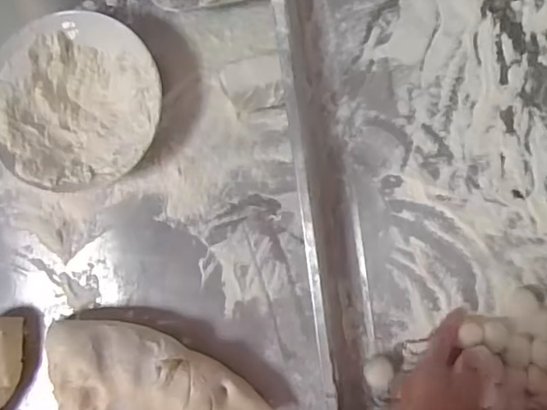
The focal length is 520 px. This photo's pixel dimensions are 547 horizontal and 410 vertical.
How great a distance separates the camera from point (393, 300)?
48.8 cm

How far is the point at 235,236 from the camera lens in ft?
1.73

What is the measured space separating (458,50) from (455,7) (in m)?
0.04

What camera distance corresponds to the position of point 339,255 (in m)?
0.49

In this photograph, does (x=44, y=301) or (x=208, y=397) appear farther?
(x=44, y=301)

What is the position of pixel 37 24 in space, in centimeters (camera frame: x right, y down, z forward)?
(-23.0, -17.5, 52.4)

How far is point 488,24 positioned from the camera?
468 millimetres

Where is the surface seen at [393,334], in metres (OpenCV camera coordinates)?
(0.115, 0.125, 0.488)

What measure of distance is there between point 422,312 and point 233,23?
1.149 feet

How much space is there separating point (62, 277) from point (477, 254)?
41.8 centimetres

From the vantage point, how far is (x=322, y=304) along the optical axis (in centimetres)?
44.8

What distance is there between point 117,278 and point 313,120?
10.20 inches

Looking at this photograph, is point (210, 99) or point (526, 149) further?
point (210, 99)

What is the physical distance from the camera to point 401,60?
18.70 inches

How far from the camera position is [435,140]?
475mm

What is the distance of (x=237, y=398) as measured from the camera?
1.540 ft

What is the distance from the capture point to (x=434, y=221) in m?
0.48

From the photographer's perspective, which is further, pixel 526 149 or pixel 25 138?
pixel 25 138

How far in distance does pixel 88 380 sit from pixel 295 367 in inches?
7.62

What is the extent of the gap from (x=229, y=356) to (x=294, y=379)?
0.230 feet

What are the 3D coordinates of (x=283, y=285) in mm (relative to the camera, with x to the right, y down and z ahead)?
(10, 82, 518)
